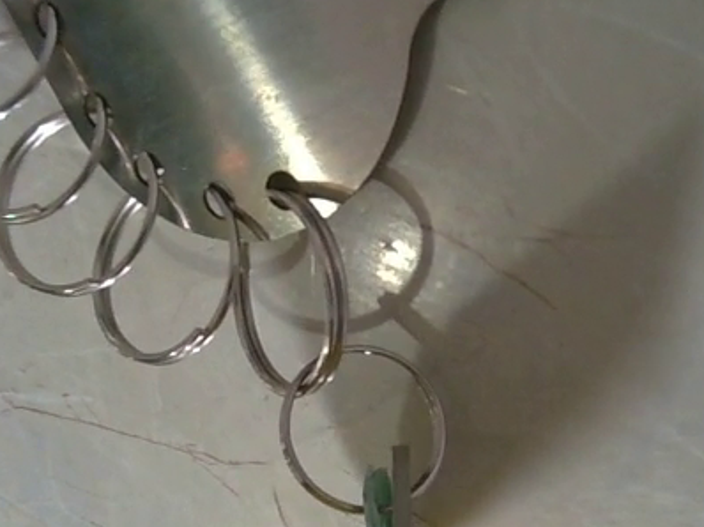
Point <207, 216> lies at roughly 85 mm from the camera.
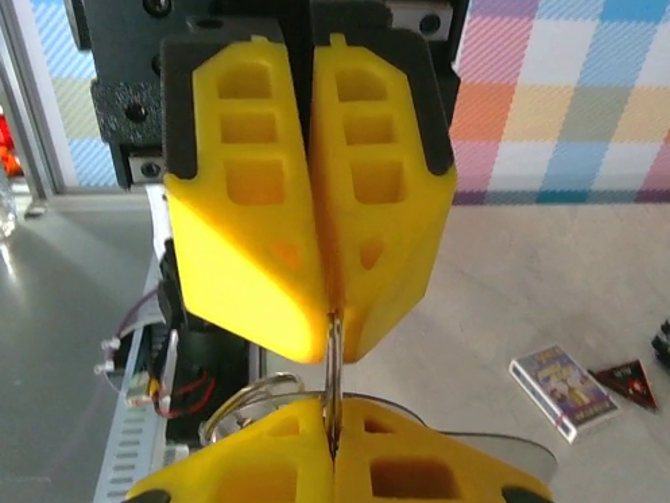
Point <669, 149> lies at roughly 822 mm from the camera.
